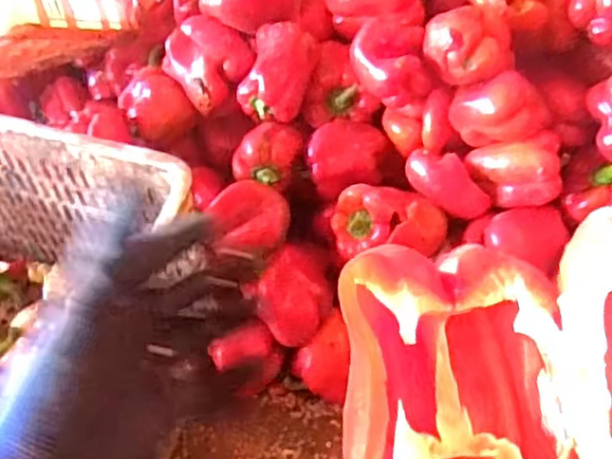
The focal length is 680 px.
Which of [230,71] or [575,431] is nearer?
[575,431]

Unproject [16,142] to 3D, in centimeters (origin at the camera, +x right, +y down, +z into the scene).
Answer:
(-31.0, -9.3, 72.1)

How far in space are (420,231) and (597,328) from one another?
48.7cm

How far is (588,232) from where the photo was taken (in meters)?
0.282

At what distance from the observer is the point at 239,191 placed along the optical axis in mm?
749

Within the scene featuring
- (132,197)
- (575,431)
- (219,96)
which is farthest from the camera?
(219,96)

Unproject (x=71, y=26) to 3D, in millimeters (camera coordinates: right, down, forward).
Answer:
(-295, -256, 848)

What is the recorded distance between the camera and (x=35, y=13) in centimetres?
76.8

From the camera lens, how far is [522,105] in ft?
2.375

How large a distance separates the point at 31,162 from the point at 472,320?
1.887ft

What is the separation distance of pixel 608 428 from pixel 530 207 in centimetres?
53.4

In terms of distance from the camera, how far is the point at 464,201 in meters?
0.755

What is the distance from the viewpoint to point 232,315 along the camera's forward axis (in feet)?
2.612

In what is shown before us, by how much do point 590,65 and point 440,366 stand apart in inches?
25.28

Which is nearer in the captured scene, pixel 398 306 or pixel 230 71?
pixel 398 306

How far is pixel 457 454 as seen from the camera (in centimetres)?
27.6

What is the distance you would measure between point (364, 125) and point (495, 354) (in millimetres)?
512

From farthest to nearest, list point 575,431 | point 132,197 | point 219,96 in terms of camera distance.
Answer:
1. point 219,96
2. point 132,197
3. point 575,431

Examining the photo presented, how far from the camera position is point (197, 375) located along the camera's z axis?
805 mm

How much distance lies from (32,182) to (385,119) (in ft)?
1.372

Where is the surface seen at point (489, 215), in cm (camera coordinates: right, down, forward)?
(20.4, -1.5, 76.1)

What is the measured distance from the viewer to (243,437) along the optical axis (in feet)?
2.614

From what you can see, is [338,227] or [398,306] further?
[338,227]
